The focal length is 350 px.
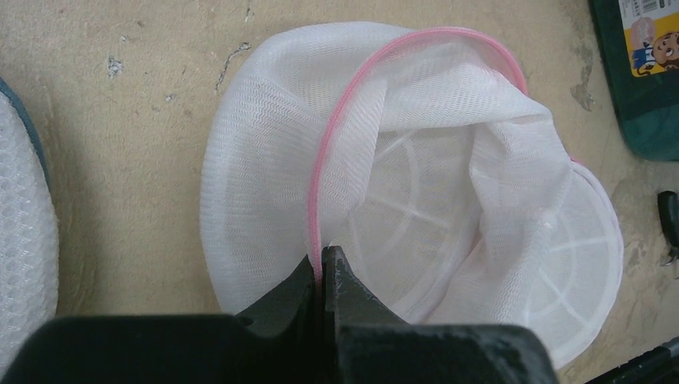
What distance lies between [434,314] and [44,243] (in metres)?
0.171

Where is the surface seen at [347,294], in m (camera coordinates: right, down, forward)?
(0.001, 0.027, 0.095)

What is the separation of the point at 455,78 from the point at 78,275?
0.176m

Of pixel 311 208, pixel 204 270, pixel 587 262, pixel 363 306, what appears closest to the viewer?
pixel 363 306

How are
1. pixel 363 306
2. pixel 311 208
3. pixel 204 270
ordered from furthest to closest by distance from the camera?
pixel 204 270 → pixel 311 208 → pixel 363 306

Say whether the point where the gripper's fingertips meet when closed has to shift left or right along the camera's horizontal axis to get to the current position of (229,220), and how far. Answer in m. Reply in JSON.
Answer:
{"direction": "left", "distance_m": 0.037}

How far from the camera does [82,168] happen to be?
13.3cm

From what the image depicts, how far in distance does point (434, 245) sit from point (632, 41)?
0.255 meters

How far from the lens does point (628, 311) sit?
0.323 meters

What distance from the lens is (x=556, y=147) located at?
0.164 metres

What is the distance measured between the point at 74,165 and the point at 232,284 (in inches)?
3.03

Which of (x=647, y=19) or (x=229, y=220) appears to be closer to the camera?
(x=229, y=220)

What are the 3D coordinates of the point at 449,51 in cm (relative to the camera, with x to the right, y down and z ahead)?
(4.7, -6.4, 15.3)

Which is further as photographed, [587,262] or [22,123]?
[587,262]

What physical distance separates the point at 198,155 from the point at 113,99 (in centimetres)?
3.9

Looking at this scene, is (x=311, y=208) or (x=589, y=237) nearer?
(x=311, y=208)

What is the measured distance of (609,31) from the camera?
0.296 m

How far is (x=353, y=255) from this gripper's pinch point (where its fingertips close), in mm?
42

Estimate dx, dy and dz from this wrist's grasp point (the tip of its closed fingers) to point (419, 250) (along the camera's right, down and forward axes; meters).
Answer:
(0.052, 0.008, 0.053)

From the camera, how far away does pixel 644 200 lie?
34.2cm

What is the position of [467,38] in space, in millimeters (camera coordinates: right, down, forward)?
(56, -71, 155)

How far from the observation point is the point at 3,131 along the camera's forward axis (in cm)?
9.9

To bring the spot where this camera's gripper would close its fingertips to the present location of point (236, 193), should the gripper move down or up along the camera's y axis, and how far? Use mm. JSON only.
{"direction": "up", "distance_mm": 26}

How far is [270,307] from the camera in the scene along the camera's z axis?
0.280ft

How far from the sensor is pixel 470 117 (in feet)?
0.517

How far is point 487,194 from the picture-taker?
0.175m

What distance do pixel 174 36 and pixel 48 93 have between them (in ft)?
0.174
